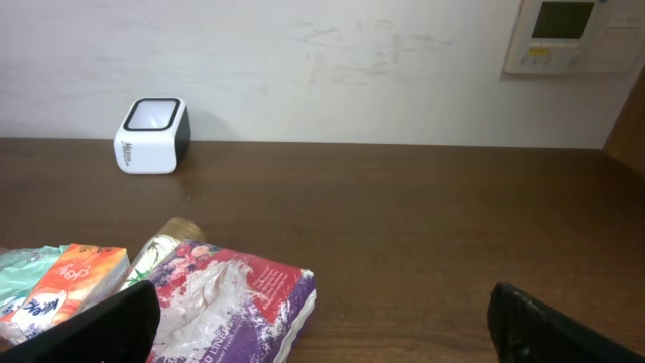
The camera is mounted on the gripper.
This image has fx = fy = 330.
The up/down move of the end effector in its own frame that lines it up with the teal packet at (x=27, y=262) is 11.0 centimetres down.
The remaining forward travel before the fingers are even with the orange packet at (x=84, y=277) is 11.9 centimetres.
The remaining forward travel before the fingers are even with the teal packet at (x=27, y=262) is 15.1 centimetres.
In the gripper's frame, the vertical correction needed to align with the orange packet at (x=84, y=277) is 9.8 centimetres down.
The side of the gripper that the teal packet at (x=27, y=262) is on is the left.
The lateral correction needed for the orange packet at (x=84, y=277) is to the left.
